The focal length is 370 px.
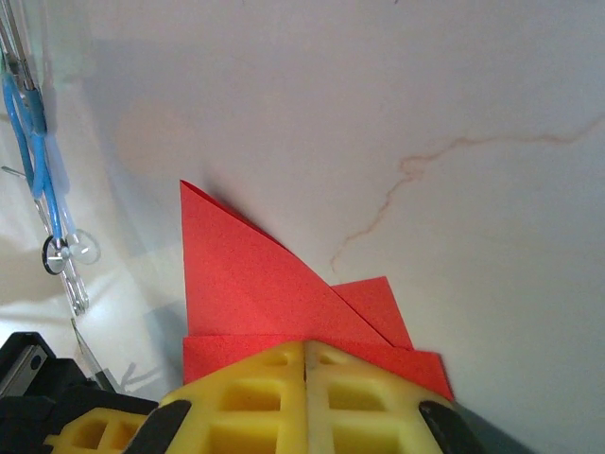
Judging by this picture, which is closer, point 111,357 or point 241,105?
point 241,105

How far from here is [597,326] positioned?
0.045 meters

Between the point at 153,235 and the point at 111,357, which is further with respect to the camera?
the point at 111,357

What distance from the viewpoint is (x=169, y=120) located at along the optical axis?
0.399 ft

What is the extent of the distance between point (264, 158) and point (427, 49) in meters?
0.046

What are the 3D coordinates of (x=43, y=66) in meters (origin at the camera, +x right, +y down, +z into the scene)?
(-0.183, -0.114, 0.261)

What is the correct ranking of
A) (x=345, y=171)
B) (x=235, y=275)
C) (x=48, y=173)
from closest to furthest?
(x=345, y=171) < (x=235, y=275) < (x=48, y=173)

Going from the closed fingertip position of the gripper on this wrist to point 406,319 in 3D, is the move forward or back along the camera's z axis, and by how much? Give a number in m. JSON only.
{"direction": "back", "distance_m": 0.026}

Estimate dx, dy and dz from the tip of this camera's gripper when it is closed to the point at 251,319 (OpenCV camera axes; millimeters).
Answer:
(-15, -7, 13)

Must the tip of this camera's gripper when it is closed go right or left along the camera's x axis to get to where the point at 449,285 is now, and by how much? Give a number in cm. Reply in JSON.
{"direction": "right", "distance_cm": 2.2}

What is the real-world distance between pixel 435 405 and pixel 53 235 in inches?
18.21

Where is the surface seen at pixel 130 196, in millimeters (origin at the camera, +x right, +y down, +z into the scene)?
(-82, -15, 180)

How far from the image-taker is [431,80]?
5.2cm

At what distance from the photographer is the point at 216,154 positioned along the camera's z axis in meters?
0.104

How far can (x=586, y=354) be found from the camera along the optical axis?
0.046 meters

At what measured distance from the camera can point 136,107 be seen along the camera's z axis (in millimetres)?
142

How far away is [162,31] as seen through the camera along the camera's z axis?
0.358 feet

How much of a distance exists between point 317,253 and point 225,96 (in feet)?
0.150

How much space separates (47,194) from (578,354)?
18.25 inches

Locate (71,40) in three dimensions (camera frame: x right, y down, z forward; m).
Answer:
(-0.116, -0.095, 0.187)

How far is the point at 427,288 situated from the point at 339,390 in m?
0.027

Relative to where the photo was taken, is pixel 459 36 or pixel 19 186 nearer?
pixel 459 36

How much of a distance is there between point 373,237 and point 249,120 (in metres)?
0.042

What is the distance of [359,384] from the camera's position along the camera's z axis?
7.1 centimetres

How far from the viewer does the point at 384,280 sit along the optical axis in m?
0.069

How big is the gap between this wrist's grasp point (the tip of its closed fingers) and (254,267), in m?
0.027

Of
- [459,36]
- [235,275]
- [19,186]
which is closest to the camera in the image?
[459,36]
